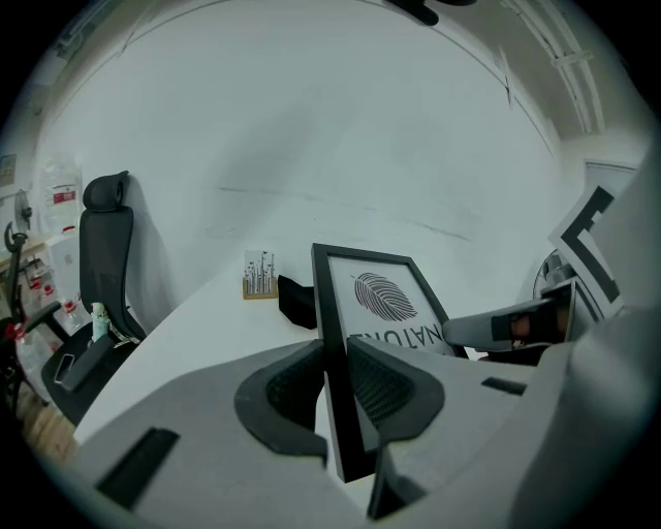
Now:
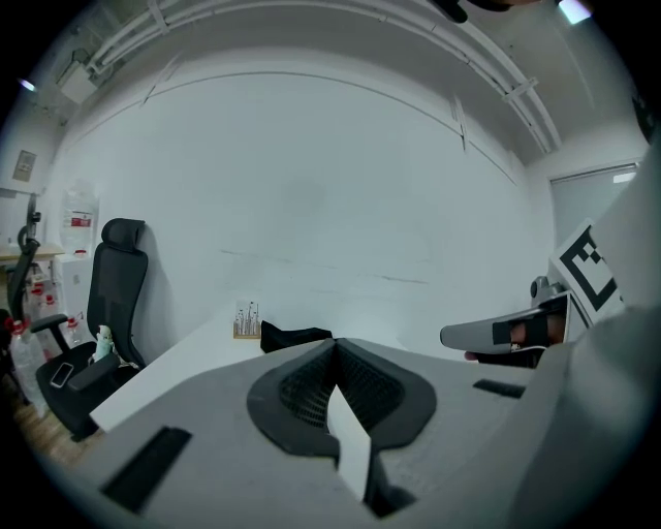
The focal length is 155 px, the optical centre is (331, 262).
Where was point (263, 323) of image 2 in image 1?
[280, 279]
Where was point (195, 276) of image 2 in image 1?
[191, 224]
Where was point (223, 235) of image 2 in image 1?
[223, 166]
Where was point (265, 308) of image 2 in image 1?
[283, 257]
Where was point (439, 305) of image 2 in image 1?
[474, 265]
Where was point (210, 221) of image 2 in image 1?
[205, 151]
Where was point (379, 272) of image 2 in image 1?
[422, 218]
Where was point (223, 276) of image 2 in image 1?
[226, 220]
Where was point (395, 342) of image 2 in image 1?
hidden
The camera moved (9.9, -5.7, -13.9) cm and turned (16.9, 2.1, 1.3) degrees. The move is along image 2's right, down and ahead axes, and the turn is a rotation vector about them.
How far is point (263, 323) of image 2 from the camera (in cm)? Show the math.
Match in image 1: (280, 279)
Lens distortion: small
Without the rotation = (280, 279) rotated by (-16.9, -2.1, -1.3) degrees = (270, 330)
Disparity in x = 270 - 263 = 7 px, too small to triangulate
Depth by eye ≈ 58.5 cm
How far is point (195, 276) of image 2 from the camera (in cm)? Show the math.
Match in image 1: (191, 224)
Lens distortion: too large to triangulate
Depth by eye ≈ 58.5 cm
